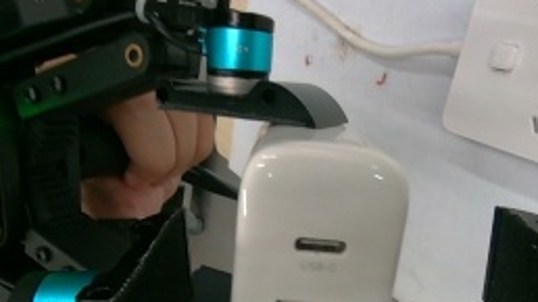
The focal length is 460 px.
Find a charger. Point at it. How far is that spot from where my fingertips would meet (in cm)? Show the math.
Where the fingertips would meet: at (327, 236), depth: about 11.2 cm
Charger: at (320, 273), depth: about 6.1 cm
Forward = object depth - fingertip depth = 6.1 - 11.2 = -5.1 cm
Right of the fingertips: about -0.5 cm
Down from the fingertips: about 0.2 cm
Distance = sqrt(forward^2 + right^2 + down^2) = sqrt((-5.1)^2 + (-0.5)^2 + 0.2^2) = 5.1 cm
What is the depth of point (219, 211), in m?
2.16
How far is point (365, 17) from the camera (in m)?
0.34
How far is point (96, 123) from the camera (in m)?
0.17
